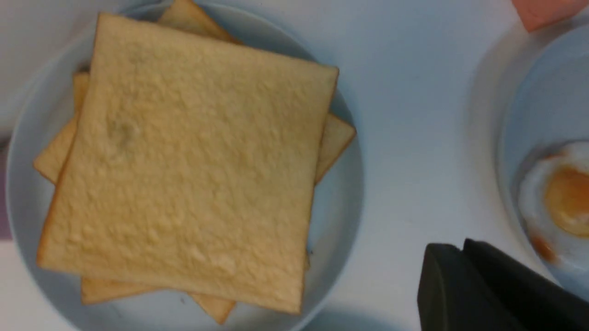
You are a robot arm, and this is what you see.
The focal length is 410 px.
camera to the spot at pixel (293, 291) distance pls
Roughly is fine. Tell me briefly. Close to 19cm.
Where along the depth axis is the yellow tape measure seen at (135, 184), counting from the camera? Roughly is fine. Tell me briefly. I don't see a yellow tape measure.
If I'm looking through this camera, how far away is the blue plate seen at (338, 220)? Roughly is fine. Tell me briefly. 24cm from the camera.
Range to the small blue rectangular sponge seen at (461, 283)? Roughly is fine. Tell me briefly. The camera can't see the small blue rectangular sponge from here.
